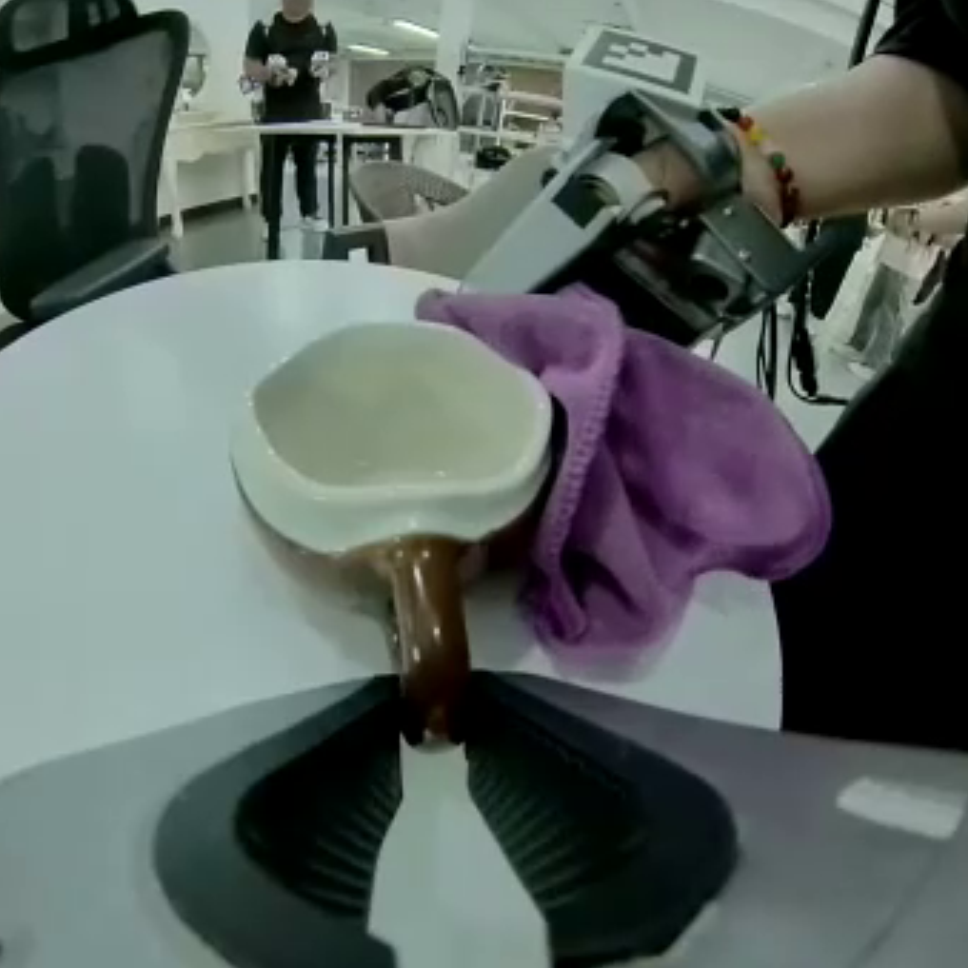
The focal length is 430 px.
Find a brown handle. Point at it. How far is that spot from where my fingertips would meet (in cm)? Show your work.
Where the fingertips would meet: pixel (454, 668), depth ~ 11.0 cm
Brown handle: pixel (424, 638), depth ~ 9.9 cm
Forward = object depth - fingertip depth = 9.9 - 11.0 = -1.1 cm
Right of the fingertips ~ -0.8 cm
Down from the fingertips ~ -1.3 cm
Straight-line distance = sqrt(forward**2 + right**2 + down**2) = sqrt((-1.1)**2 + (-0.8)**2 + (-1.3)**2) = 1.9 cm
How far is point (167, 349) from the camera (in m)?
0.259
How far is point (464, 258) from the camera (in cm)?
68.8
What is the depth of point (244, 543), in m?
0.171
